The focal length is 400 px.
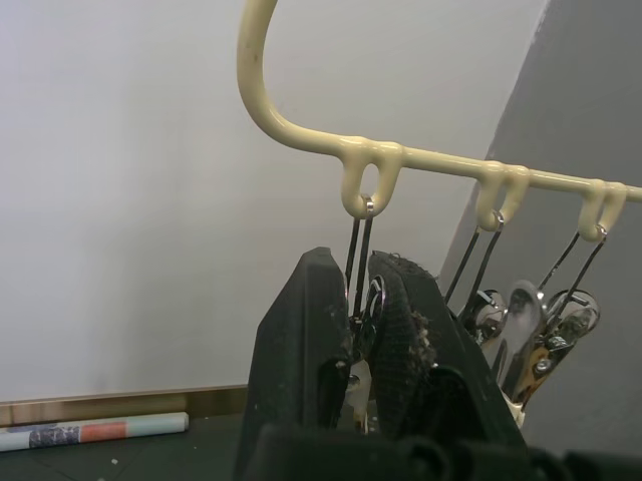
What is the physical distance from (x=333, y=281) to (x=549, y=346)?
0.580 ft

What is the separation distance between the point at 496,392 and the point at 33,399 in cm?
105.9

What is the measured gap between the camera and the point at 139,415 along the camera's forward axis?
3.079ft

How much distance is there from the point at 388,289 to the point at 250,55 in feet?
0.189

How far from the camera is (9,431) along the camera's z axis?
84.3cm

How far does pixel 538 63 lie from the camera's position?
31.72 inches

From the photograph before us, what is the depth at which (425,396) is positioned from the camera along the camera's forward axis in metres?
0.065

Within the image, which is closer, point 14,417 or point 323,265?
point 323,265

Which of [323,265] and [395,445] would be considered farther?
[323,265]

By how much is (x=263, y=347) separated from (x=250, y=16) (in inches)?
2.54

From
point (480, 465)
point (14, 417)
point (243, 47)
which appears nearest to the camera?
point (480, 465)

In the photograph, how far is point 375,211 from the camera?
0.123 meters

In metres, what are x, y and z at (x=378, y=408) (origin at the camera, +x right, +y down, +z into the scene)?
(0.011, 0.032, 0.074)

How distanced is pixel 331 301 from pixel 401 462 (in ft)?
0.099

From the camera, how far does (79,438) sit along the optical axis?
2.901ft

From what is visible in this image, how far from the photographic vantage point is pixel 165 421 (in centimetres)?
94.4

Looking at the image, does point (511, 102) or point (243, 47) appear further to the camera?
point (511, 102)

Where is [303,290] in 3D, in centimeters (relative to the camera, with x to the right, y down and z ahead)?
(-0.4, 1.0, 7.5)

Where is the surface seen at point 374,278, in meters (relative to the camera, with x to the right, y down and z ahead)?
(0.012, 0.009, 0.092)

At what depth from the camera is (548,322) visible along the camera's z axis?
0.200 m

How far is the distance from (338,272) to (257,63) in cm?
5.0

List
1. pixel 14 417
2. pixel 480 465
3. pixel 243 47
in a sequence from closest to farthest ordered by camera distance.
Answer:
pixel 480 465 → pixel 243 47 → pixel 14 417

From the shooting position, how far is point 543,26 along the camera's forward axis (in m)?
0.789
